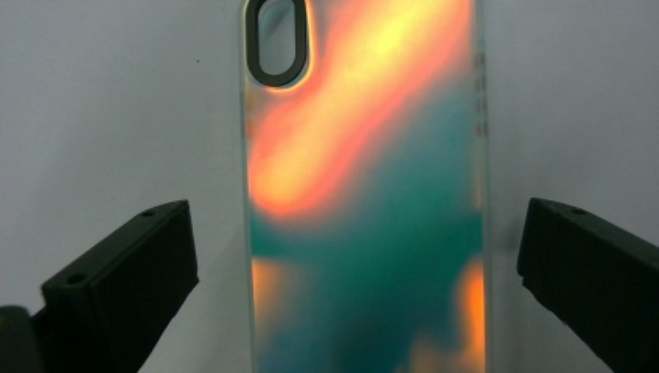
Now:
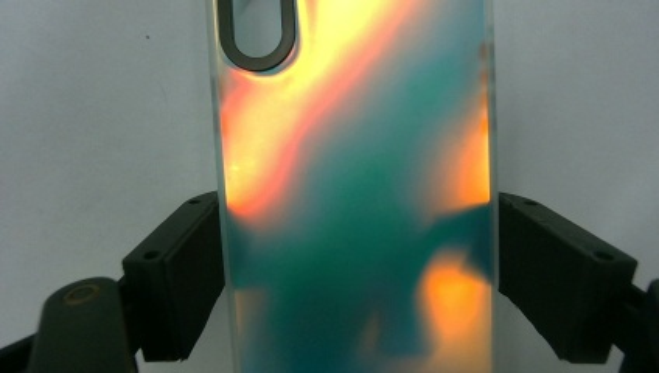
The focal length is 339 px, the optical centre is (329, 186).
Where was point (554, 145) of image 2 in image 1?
[554, 154]
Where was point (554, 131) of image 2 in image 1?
[554, 141]
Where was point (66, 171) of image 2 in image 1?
[132, 166]
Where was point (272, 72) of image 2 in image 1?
[287, 86]
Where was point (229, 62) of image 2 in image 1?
[253, 80]
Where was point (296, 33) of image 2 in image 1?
[306, 54]
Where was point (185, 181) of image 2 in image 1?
[220, 177]
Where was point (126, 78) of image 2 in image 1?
[180, 93]
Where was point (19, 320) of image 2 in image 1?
hidden
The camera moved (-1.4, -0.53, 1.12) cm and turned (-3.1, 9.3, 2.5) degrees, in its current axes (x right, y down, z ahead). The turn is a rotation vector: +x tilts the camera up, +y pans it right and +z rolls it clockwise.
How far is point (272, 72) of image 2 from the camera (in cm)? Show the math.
Match in image 1: (287, 86)
Lens distortion: small
Corrected for the turn = (287, 86) rotated by (3.1, -9.3, -2.5) degrees = (223, 65)
Disparity in x = 223 - 272 = -49 px
Pixels from centre = 223 - 329 = -106 px
Depth = (focal length * move right - pixels from centre * move ahead) / disparity = (339 * (-1.4) - (-106) * 1.12) / (-49) = (-474.6 - (-118.72)) / (-49) = -355.88 / (-49) = 7.3 cm
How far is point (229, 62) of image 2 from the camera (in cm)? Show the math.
Match in image 1: (253, 80)
Lens distortion: small
Corrected for the turn = (253, 80) rotated by (3.1, -9.3, -2.5) degrees = (185, 58)
Disparity in x = 185 - 229 = -44 px
Pixels from centre = 185 - 329 = -144 px
Depth = (focal length * move right - pixels from centre * move ahead) / disparity = (339 * (-1.4) - (-144) * 1.12) / (-44) = (-474.6 - (-161.28)) / (-44) = -313.32 / (-44) = 7.1 cm
